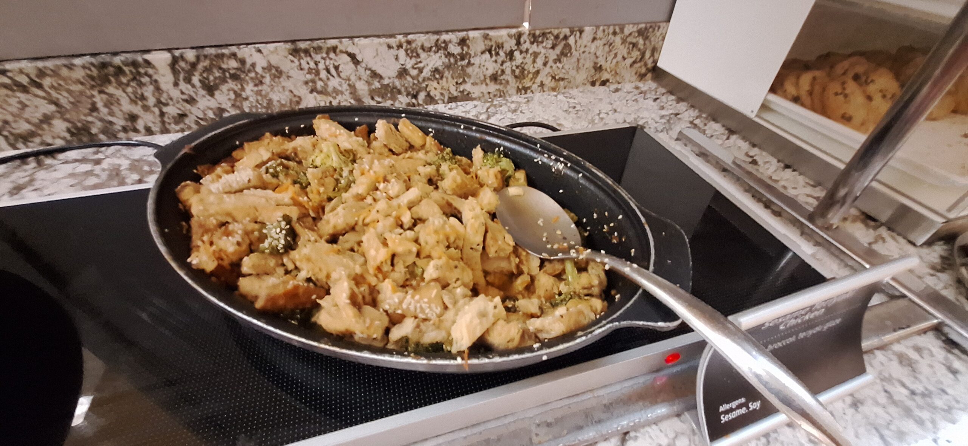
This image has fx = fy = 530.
How long is the pan rim physically, in centimetres? Answer: Approximately 32.1 centimetres.
